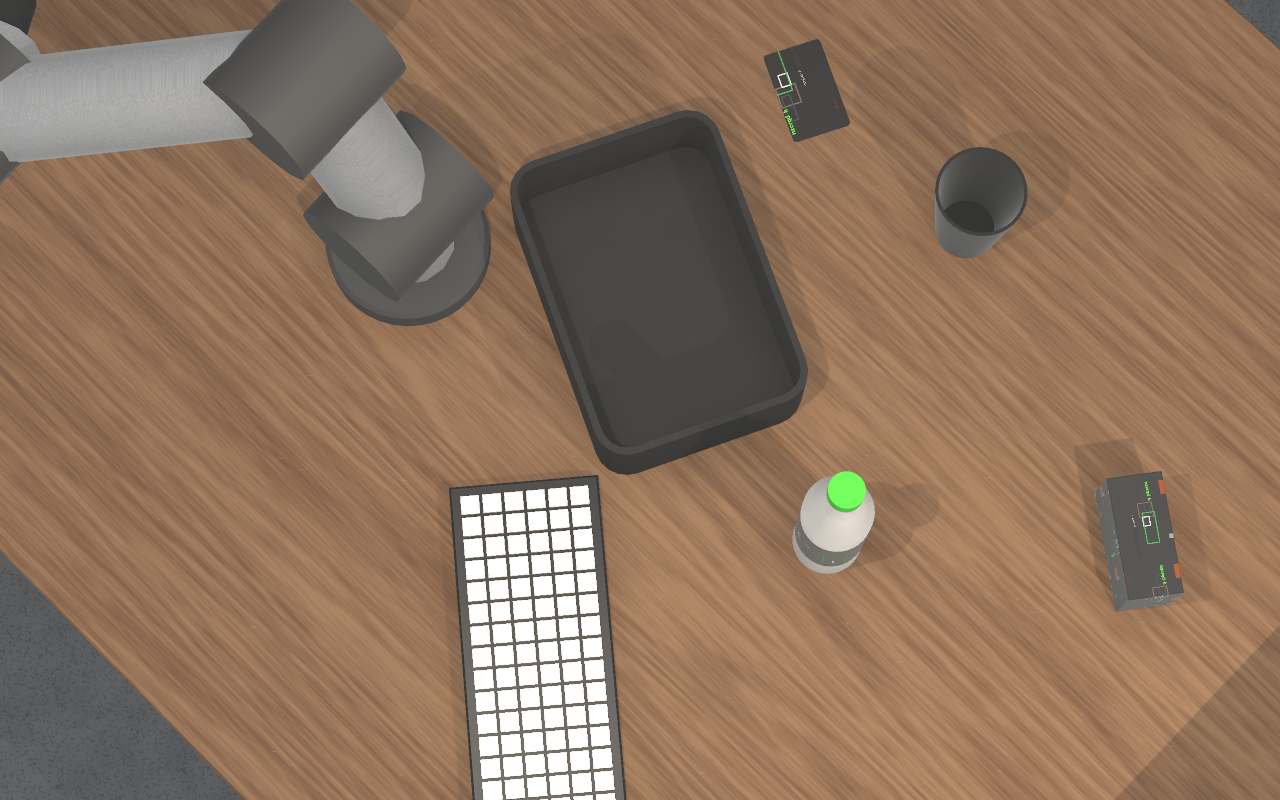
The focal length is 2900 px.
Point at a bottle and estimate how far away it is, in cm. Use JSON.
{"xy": [833, 523], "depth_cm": 234.4}
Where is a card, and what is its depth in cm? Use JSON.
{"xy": [806, 90], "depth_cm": 260.4}
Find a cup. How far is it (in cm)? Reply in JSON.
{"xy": [977, 200], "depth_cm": 257.3}
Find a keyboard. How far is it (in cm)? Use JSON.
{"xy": [537, 641], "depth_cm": 248.1}
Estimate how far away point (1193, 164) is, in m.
2.591
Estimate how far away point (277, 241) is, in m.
2.571
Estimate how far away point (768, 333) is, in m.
2.552
